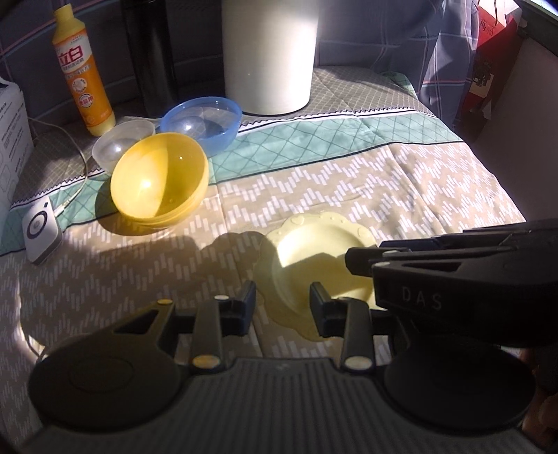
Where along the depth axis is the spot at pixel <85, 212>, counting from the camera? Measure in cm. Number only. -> 25.3
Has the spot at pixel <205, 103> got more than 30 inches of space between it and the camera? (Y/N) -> N
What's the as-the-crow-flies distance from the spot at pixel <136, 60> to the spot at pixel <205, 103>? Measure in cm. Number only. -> 14.0
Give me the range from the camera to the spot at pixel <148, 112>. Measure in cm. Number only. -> 36.3
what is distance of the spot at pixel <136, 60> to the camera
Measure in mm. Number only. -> 283
